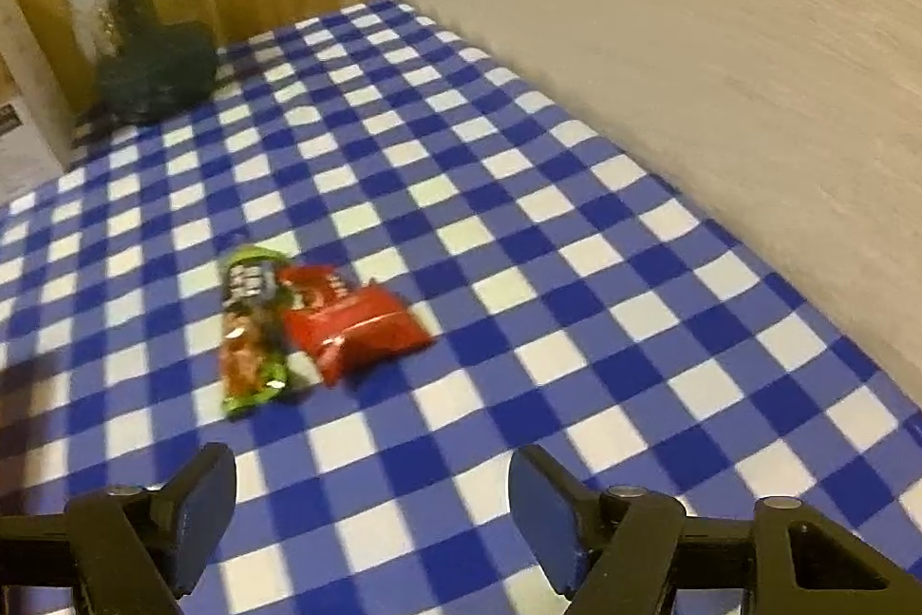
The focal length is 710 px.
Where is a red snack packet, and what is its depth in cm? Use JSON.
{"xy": [345, 327], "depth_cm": 34.8}
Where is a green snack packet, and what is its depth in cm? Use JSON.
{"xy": [255, 370], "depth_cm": 35.5}
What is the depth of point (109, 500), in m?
0.091
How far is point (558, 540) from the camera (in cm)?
10.1
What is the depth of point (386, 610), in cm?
26.0
